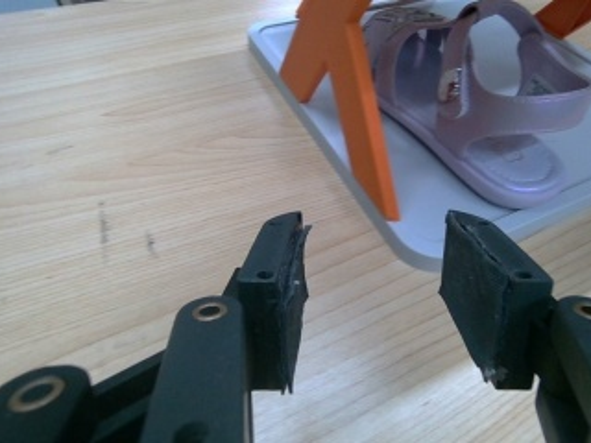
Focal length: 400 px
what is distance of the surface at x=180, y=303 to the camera 18 cm
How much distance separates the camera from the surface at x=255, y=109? 27 cm
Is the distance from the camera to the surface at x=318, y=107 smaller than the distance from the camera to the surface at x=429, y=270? no
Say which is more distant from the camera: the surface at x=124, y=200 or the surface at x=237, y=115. the surface at x=237, y=115
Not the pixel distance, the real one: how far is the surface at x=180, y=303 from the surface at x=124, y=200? 7 cm
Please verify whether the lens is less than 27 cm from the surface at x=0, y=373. yes
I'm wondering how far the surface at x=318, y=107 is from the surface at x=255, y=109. 4 cm
